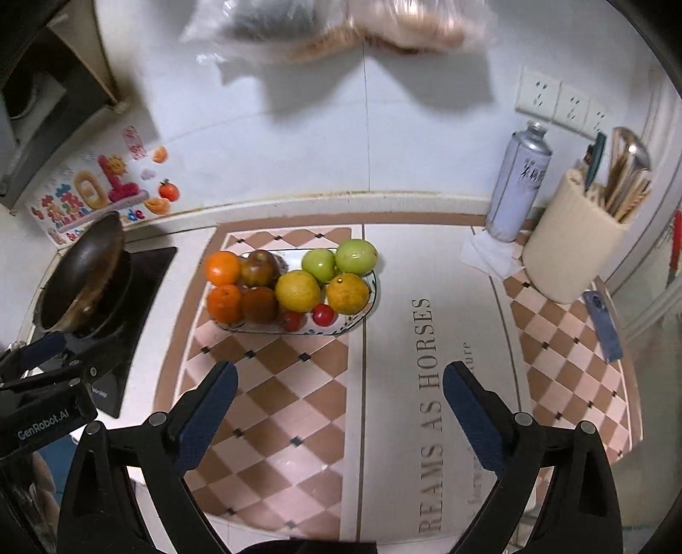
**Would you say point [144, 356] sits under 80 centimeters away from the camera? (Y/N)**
Y

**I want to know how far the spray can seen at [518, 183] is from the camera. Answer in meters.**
0.347 meters.

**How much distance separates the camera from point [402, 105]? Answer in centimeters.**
34.0 centimeters, roughly.

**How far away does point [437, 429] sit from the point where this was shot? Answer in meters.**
Point [437, 429] sits about 0.287 meters away.

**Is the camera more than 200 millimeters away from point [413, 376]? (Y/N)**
Y

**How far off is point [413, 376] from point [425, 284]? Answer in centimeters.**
That's roughly 15.6 centimeters.

